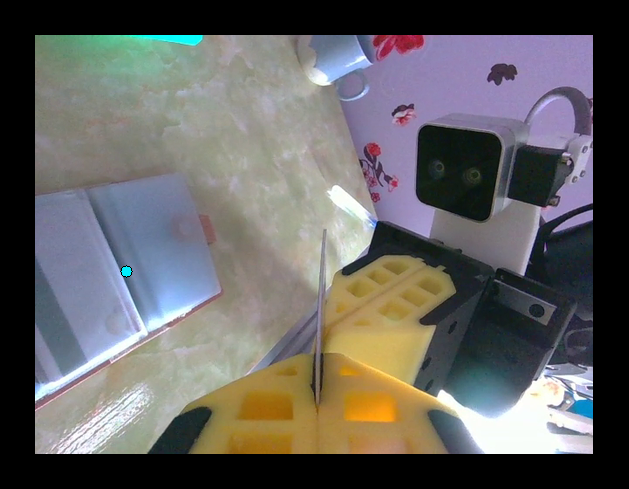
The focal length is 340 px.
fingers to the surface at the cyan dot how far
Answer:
It measures 0.166 m.
